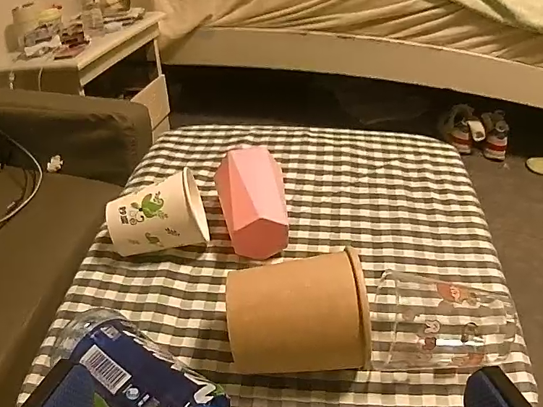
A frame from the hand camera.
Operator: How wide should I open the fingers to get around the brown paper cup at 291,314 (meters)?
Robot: That'd be about 0.087 m.
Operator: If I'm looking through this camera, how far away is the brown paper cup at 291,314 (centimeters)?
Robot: 27.0 cm, roughly.
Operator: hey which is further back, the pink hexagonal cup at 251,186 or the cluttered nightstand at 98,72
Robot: My answer is the cluttered nightstand.
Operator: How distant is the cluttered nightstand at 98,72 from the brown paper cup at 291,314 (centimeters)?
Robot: Around 108.1 cm, point to point.
